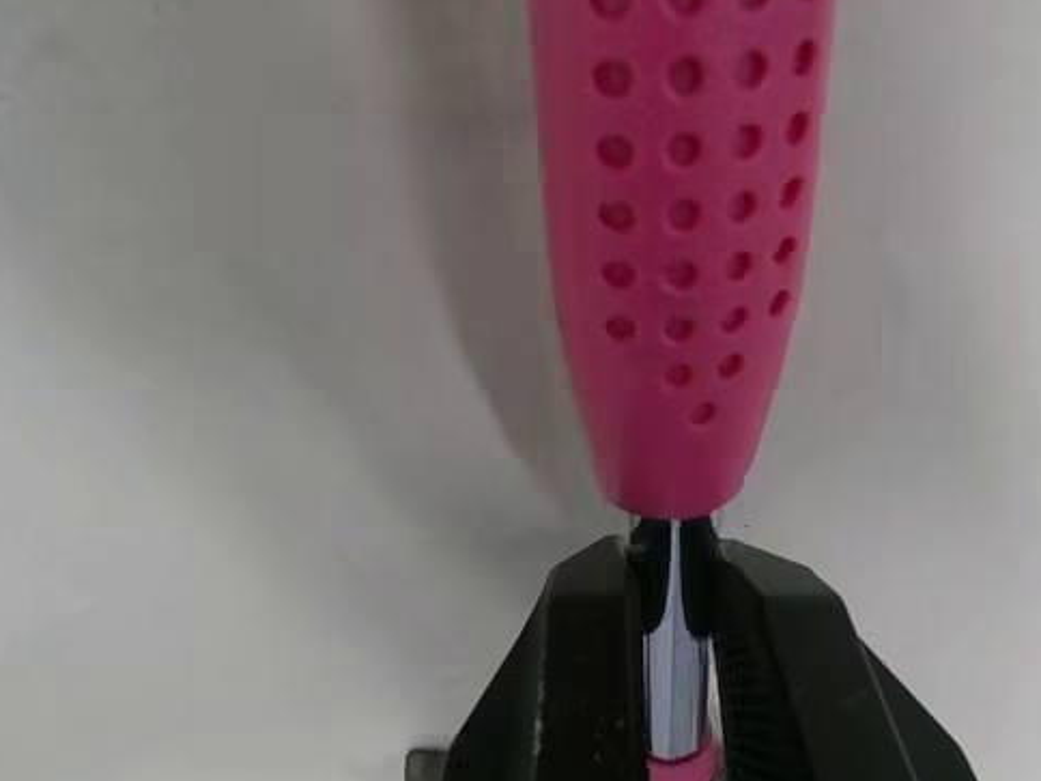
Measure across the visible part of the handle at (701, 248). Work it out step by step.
Real size ≈ 2.1 cm
Opposite edges: (549, 248), (807, 248)
Size in the image = 807 - 549 = 258 px
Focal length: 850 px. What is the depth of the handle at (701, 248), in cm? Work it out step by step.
Depth = focal length * real size / size in the image = 850 * 2.1 / 258 = 6.9 cm
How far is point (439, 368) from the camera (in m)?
0.09
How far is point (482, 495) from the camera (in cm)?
9.8
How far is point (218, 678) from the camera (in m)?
0.11
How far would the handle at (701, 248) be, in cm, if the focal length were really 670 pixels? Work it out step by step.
Depth = focal length * real size / size in the image = 670 * 2.1 / 258 = 5.5 cm
